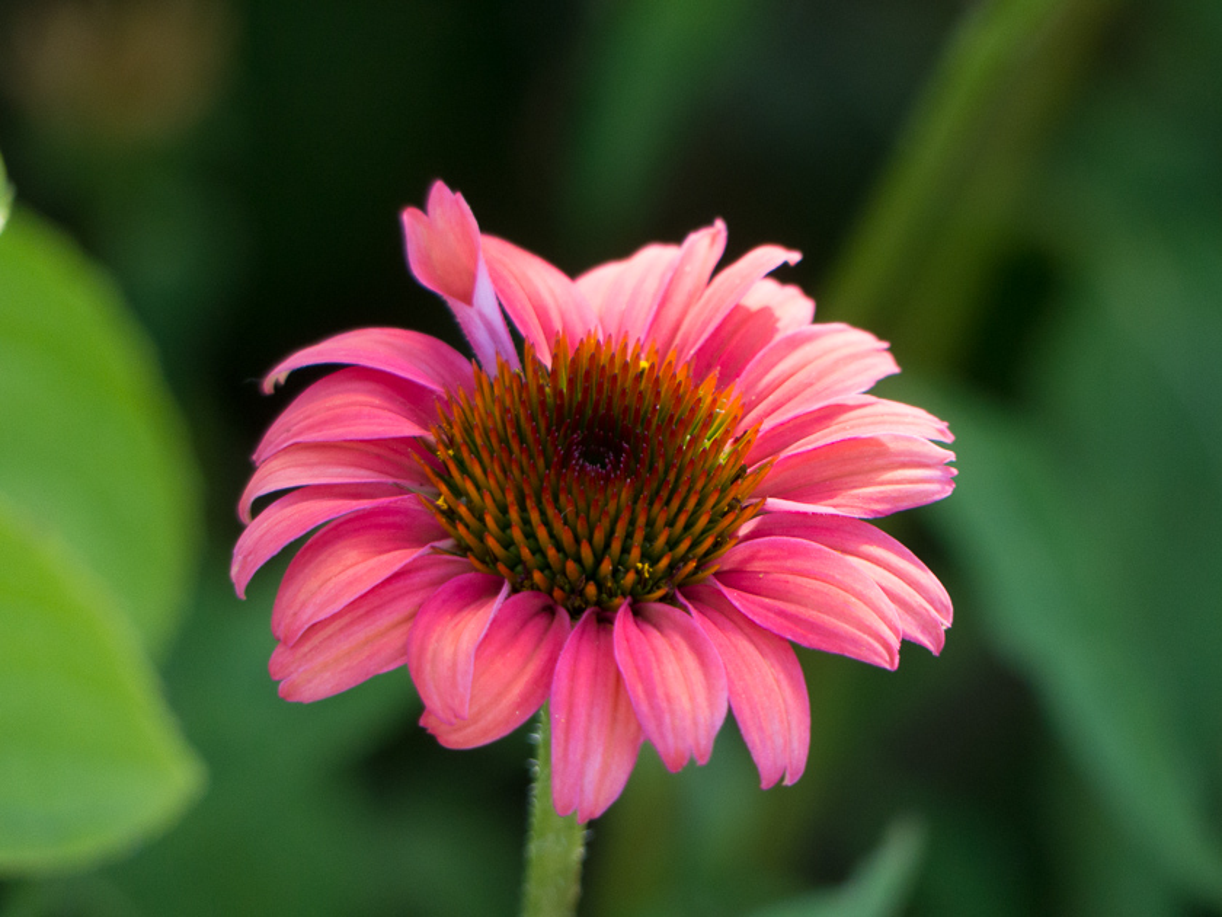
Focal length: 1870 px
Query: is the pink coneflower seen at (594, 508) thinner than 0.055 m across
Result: no
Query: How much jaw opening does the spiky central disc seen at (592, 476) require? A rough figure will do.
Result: About 0.04 m.
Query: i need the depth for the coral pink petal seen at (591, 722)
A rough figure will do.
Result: It's about 0.18 m away.
